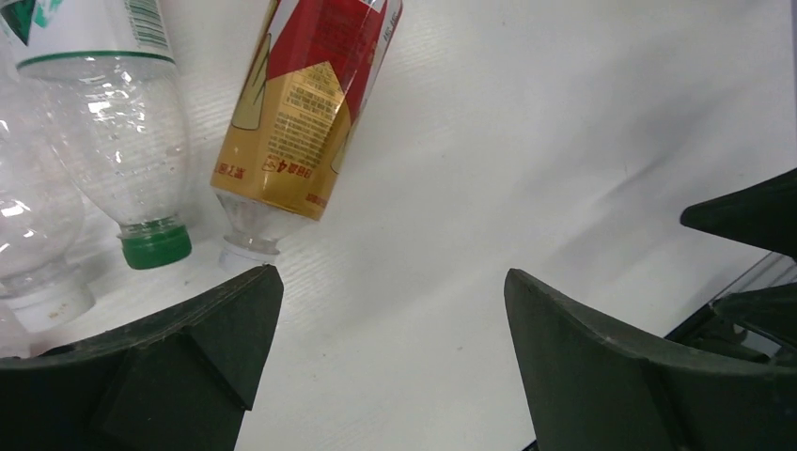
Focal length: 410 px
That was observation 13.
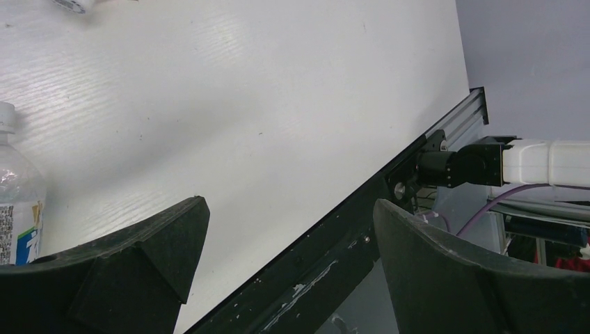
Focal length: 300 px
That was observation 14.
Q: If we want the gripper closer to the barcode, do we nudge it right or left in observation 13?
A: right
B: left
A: B
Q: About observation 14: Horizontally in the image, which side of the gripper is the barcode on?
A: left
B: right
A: A
